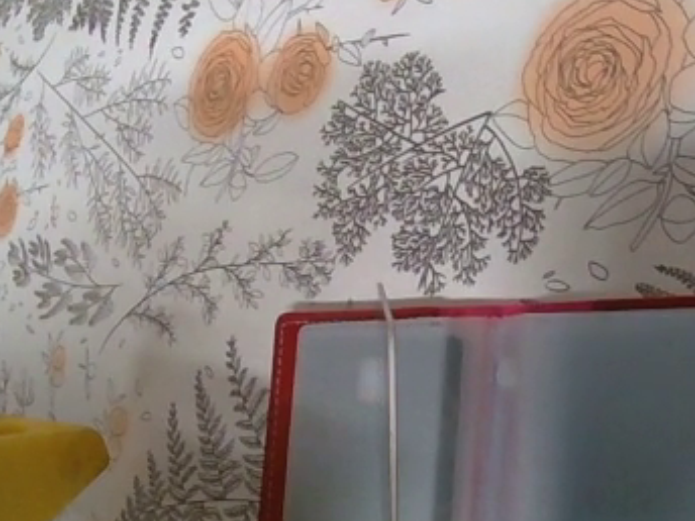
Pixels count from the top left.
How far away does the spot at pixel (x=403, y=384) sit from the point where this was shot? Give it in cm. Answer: 19.6
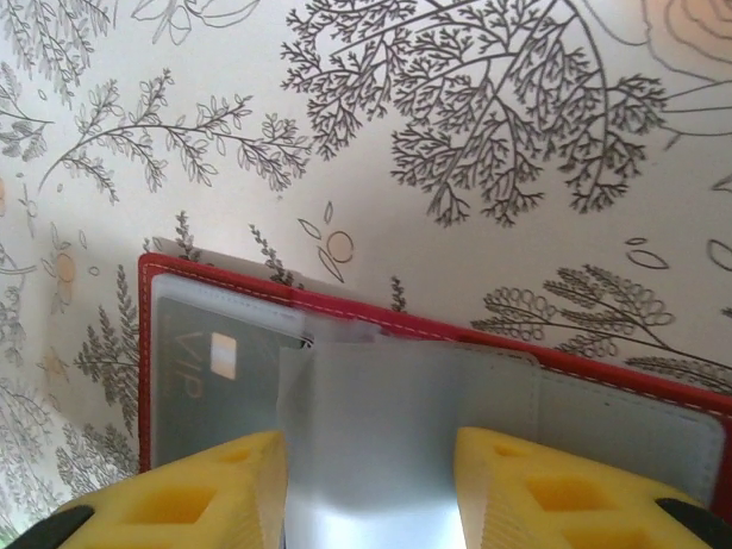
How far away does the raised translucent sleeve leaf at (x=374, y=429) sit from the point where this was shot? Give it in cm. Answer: 10.3
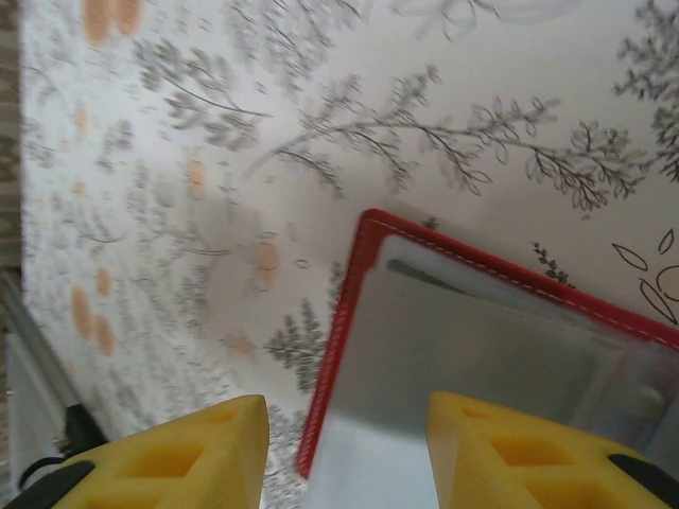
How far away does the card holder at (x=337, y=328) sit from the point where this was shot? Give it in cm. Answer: 14.1
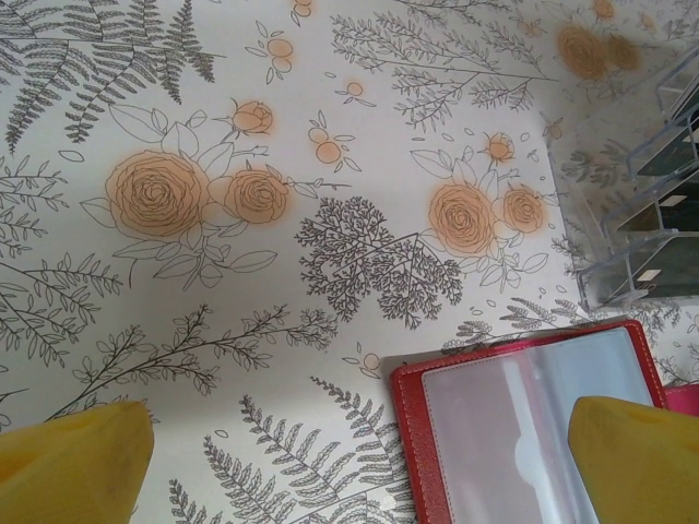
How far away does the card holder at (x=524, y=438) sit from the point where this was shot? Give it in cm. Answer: 19.6
